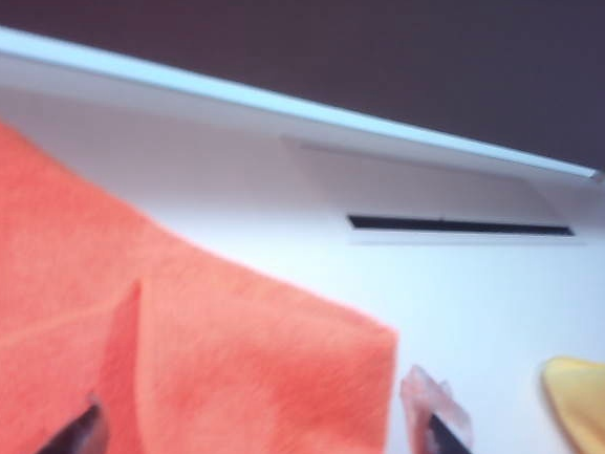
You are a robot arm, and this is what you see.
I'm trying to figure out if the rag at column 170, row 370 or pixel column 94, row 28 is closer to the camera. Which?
The rag at column 170, row 370
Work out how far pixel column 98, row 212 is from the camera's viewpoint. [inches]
About 8.4in
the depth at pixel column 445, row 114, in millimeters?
About 500mm
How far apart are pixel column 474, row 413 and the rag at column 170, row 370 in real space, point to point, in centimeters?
About 17.6cm
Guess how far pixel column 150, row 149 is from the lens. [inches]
About 11.5in
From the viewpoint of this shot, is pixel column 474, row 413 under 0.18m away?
No
